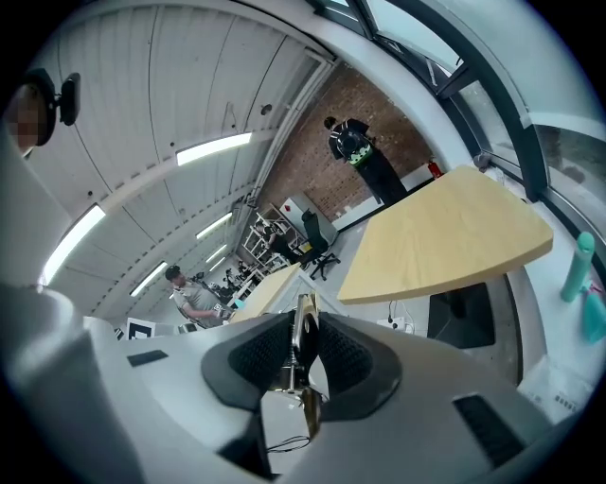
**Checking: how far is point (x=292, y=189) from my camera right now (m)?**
3.695

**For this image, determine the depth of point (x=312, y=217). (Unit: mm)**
2575

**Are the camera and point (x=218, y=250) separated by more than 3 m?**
Yes

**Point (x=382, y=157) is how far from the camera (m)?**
1.480

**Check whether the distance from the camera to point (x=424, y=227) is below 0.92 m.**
Yes

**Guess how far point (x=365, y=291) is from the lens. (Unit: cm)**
42.2

